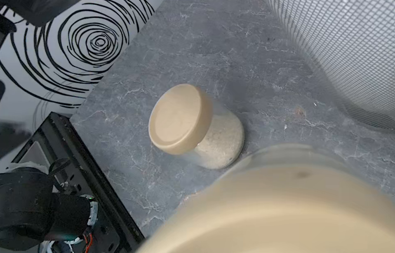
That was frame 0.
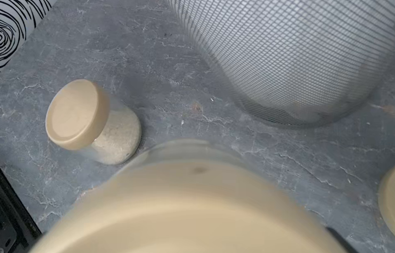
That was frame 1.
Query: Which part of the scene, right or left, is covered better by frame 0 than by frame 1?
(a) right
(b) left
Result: (b) left
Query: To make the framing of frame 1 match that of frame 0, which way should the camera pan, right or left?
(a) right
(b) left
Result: (b) left
